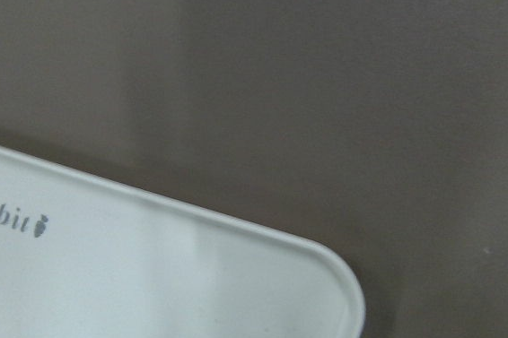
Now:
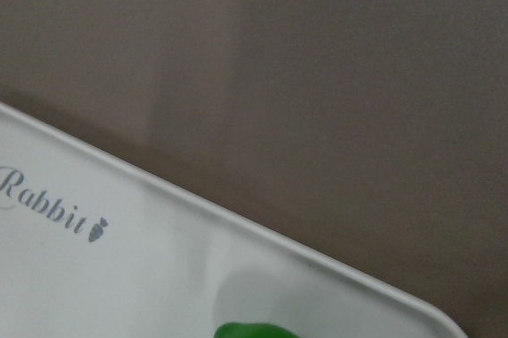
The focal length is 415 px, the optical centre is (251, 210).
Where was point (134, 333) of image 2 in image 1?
[86, 311]
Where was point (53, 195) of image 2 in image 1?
out of view
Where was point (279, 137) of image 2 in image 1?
[176, 121]
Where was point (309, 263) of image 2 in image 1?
[218, 224]
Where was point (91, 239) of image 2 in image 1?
[36, 235]
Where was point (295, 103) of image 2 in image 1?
[184, 90]
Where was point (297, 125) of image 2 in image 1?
[189, 109]
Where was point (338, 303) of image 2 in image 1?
[247, 254]
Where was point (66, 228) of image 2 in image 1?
[13, 228]
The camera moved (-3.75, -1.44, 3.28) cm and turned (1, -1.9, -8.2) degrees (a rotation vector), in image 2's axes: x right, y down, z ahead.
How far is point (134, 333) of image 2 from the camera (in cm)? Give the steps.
In image 1: (86, 311)
Lens distortion: small
Without the rotation = (86, 311) rotated by (-1, 1.9, 8.2) degrees = (88, 294)
Shift in x = 88 − 134 = -46 px
Pixels from centre = 88 − 251 = -163 px
Depth = (focal length × move right − pixels from centre × move ahead) ÷ shift = (415 × (-3.75) − (-163) × 3.28) ÷ (-46) = (-1556.25 − (-534.64)) ÷ (-46) = -1021.61 ÷ (-46) = 22.2 cm
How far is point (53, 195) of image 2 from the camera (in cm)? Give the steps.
In image 1: out of view, so can't triangulate
Depth by eye ≈ 23.2 cm
